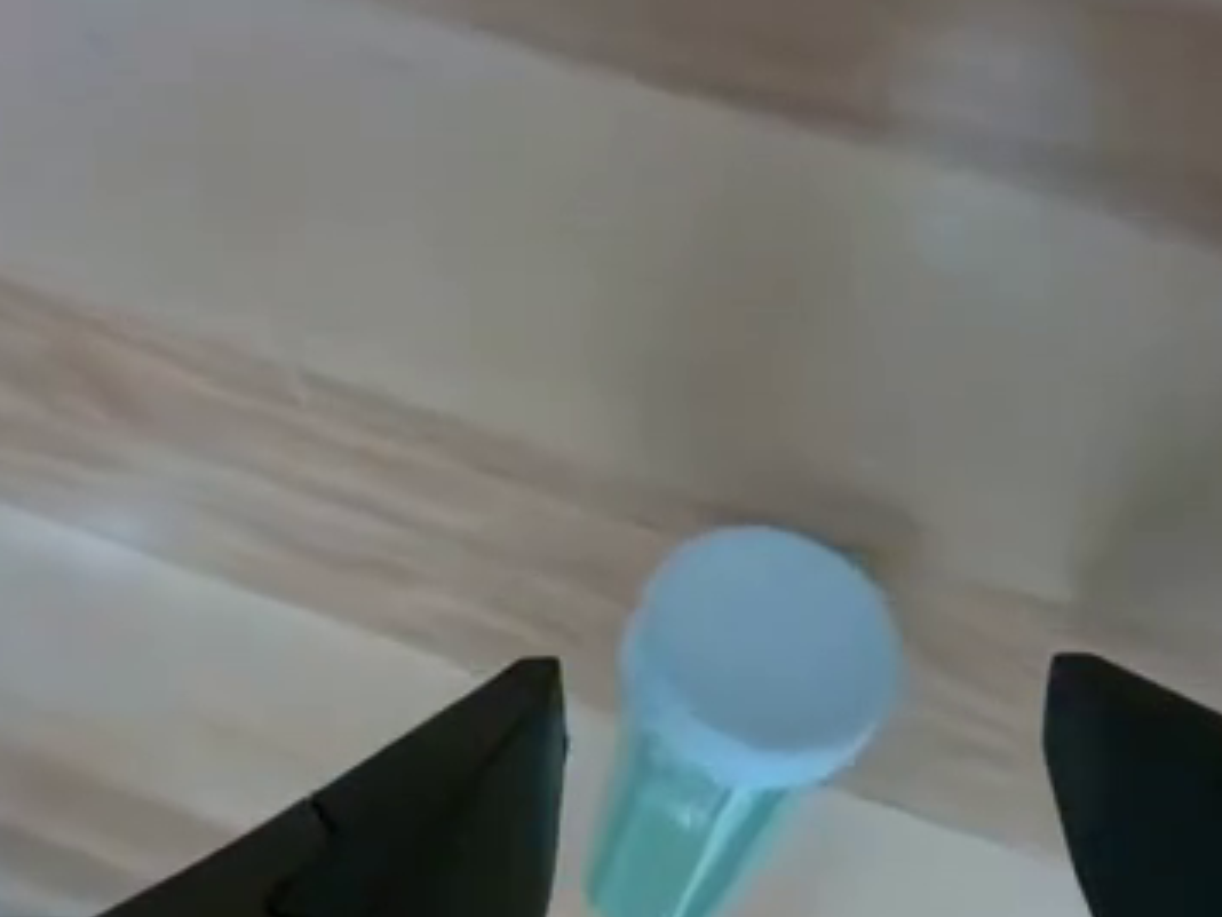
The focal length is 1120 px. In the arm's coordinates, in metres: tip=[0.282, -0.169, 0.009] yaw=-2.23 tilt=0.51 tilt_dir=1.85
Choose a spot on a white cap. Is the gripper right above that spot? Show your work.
White cap: pixel (725, 743)
Where the gripper would land: (803, 709)
Gap right in the image ≈ -0.004 m
Gap up in the image ≈ 0.006 m, after correcting for the viewing angle (in raw pixels, the point is below the landing spot)
Image right, in the arm's axes = (cos(yaw), sin(yaw)) = (cos(-2.23), sin(-2.23)) = (-0.612, -0.790)
Image up, in the arm's axes = (-sin(yaw), cos(yaw)) = (0.790, -0.612)
Move = gap right × image right + gap up × image up = -0.004 × (-0.612, -0.790) + 0.006 × (0.790, -0.612) = (0.007, -0.001) m
Target = tip + move = (0.282, -0.169) + (0.007, -0.001) = (0.289, -0.170) m
Distance to move = √(0.007² + (-0.001)²) = 0.007 m
Lined up (within 0.02 m)? 0.007 < 0.02, so yes
